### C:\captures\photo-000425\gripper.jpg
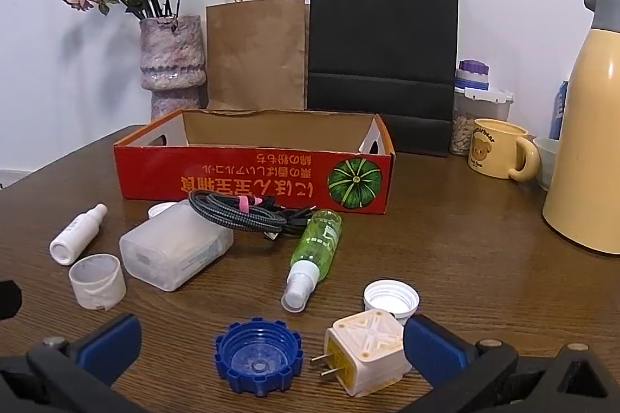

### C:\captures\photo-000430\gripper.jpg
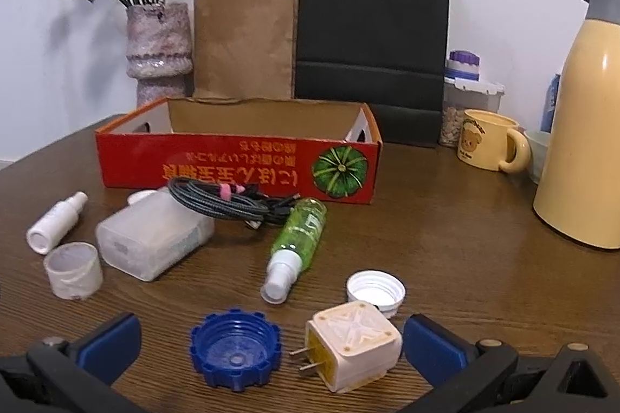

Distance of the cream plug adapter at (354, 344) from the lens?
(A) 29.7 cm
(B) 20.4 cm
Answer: (B)
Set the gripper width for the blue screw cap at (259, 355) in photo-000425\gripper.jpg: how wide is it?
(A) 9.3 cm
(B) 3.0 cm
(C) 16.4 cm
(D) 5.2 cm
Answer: (D)
